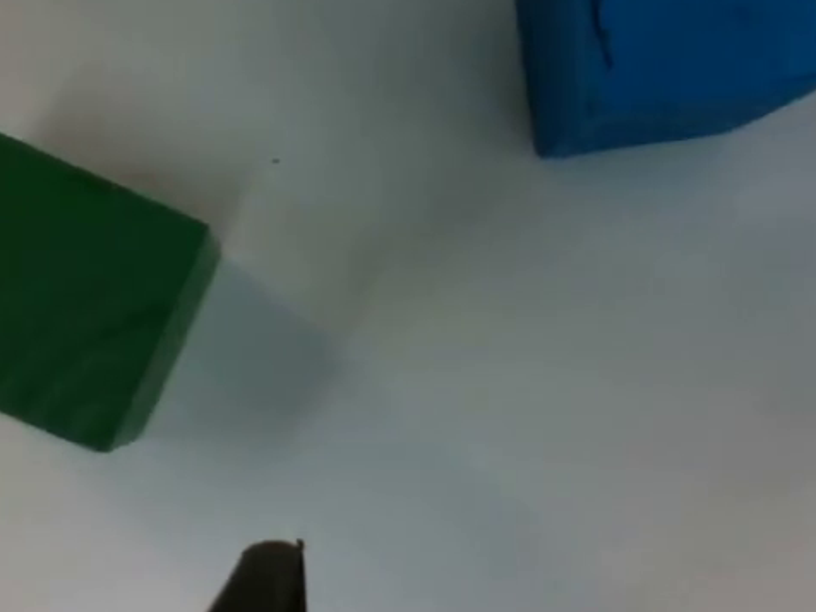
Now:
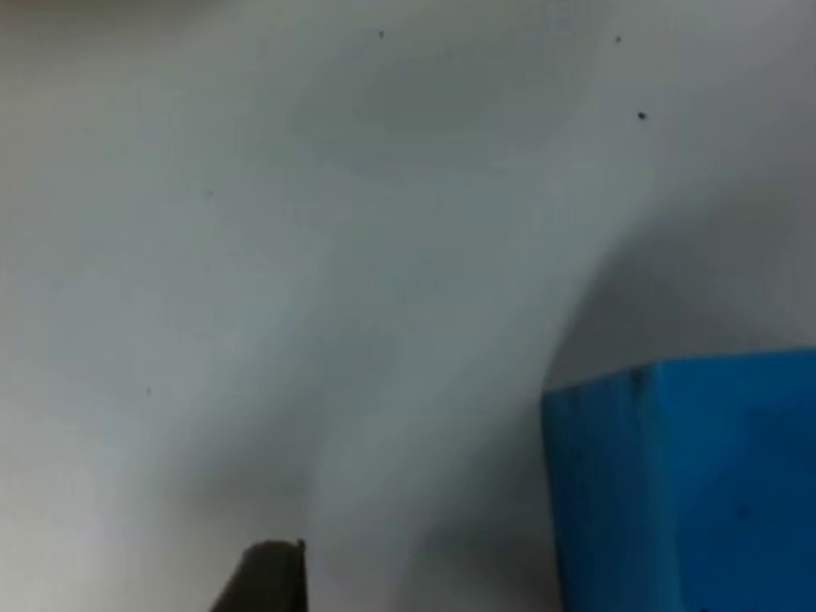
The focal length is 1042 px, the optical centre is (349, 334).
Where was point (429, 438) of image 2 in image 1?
out of view
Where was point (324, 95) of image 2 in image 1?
out of view
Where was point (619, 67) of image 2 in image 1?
out of view
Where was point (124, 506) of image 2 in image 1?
[272, 42]
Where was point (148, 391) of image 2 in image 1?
out of view
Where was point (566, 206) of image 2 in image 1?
out of view
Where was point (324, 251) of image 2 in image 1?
out of view
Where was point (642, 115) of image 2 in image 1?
out of view
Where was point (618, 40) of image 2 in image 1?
out of view
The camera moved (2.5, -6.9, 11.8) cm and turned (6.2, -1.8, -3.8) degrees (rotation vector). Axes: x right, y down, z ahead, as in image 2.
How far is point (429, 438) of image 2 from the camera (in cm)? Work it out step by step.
Match in image 1: out of view, so can't triangulate
Depth by eye ≈ 14.9 cm
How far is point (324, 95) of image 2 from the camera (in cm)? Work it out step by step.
Match in image 1: out of view, so can't triangulate
Depth by eye ≈ 15.5 cm
